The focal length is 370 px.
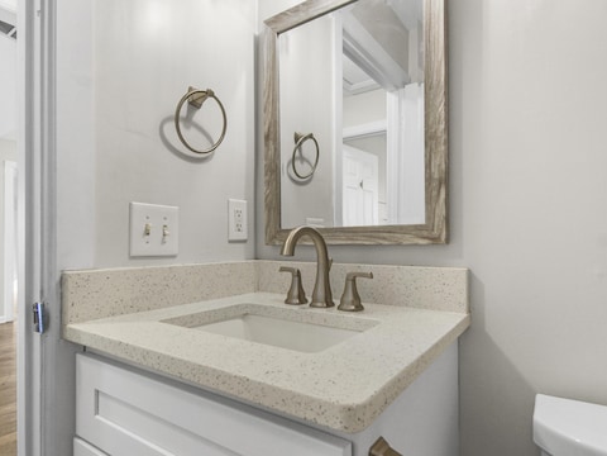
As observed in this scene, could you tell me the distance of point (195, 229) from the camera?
3.47 ft

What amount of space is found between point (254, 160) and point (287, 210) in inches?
8.8

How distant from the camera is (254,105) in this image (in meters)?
1.27

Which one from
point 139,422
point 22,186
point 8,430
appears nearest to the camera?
point 139,422

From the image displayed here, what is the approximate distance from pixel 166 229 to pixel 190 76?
439mm

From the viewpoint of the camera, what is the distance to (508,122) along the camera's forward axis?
0.83m

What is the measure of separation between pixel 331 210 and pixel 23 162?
750 millimetres

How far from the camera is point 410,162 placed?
0.95 meters

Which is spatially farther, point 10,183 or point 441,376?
point 10,183

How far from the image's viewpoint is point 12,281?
4339 mm

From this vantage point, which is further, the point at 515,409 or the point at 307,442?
the point at 515,409

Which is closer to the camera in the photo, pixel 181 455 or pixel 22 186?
pixel 181 455

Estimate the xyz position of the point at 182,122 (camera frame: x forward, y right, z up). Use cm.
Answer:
(103, -33, 29)

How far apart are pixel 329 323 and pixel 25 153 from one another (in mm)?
757

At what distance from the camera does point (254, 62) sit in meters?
1.27

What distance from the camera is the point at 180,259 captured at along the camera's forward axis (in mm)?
1013

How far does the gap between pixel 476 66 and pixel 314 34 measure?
1.67ft

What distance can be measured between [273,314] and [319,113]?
2.03ft

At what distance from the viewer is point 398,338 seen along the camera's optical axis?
2.11 ft

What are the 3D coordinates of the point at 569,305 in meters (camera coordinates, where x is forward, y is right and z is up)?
(0.75, 0.55, -0.16)

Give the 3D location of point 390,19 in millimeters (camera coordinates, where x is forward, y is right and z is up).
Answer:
(986, 233, 558)

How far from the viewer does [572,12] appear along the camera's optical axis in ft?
2.49

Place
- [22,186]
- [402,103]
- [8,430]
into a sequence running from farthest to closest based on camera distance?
[8,430] > [402,103] > [22,186]
